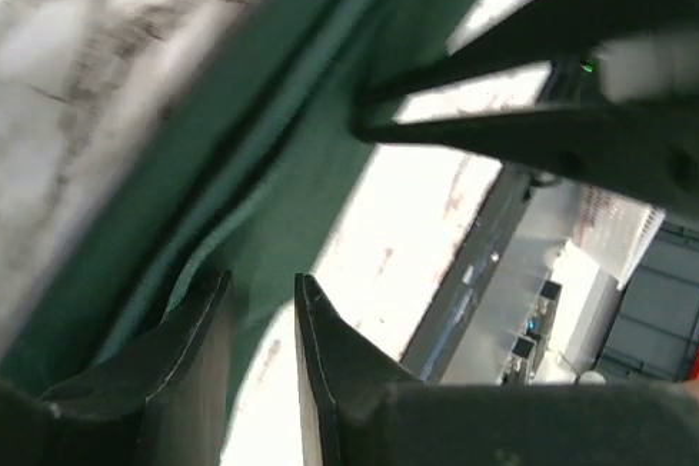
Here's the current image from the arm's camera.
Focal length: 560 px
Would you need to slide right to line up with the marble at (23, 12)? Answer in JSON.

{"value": false}

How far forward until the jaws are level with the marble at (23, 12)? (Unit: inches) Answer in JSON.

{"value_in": 0.3}

